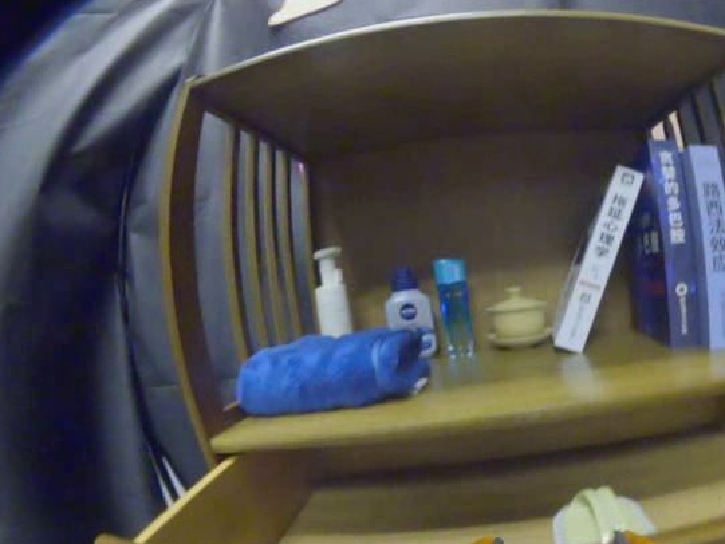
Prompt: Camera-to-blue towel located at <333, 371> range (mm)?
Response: 370 mm.

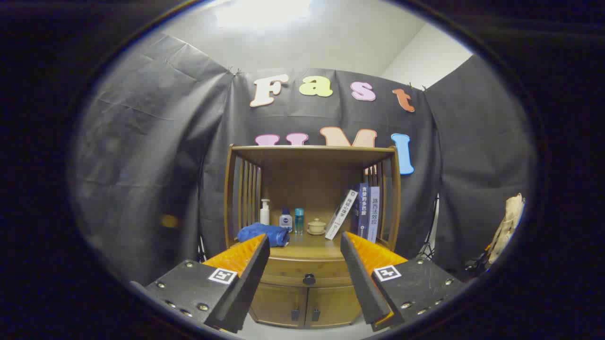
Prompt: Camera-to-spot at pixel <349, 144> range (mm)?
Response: 856 mm.

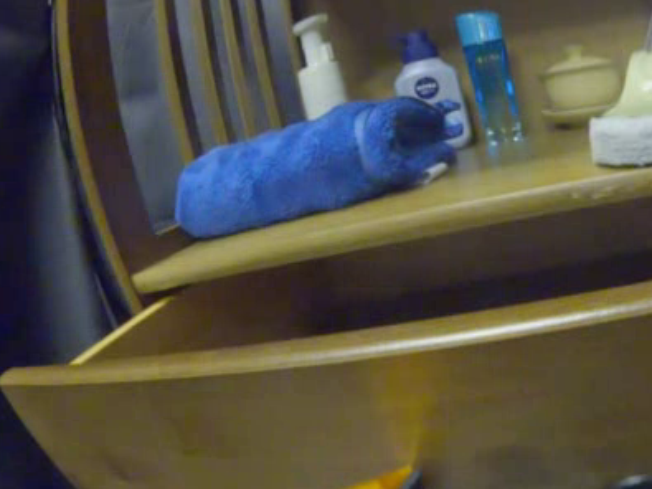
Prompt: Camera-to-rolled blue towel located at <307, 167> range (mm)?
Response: 310 mm.

